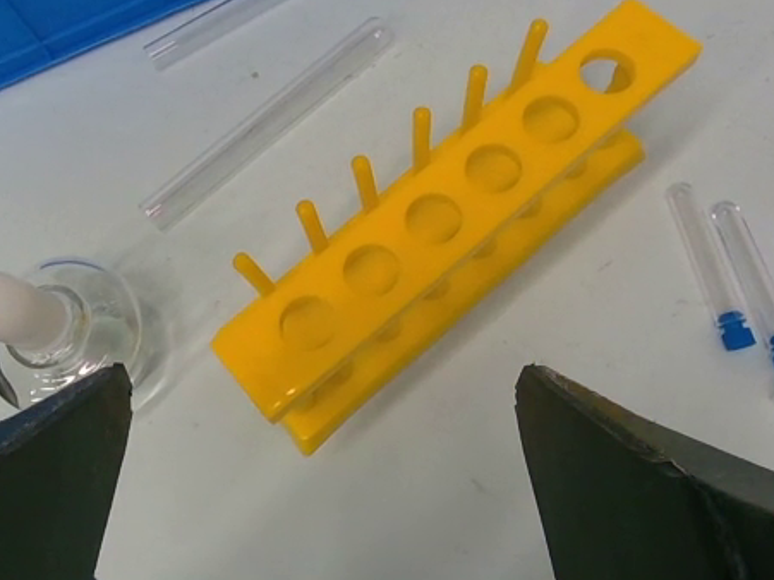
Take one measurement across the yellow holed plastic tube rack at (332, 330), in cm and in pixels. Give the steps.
True span ≈ 22.7 cm
Edge pixels: (241, 384), (657, 15)
Apparent span = √((657 − 241)² + (384 − 15)²) = 556 px
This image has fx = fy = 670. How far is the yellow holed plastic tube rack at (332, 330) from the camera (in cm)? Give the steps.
Distance from the camera = focal length × true span ÷ apparent span = 670 × 22.7 ÷ 556 = 27.4 cm
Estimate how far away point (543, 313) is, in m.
0.335
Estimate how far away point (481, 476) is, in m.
0.315
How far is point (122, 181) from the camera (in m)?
0.396
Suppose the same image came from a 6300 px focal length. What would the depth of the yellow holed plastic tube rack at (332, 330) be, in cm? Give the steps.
Distance from the camera = focal length × true span ÷ apparent span = 6300 × 22.7 ÷ 556 = 257.2 cm
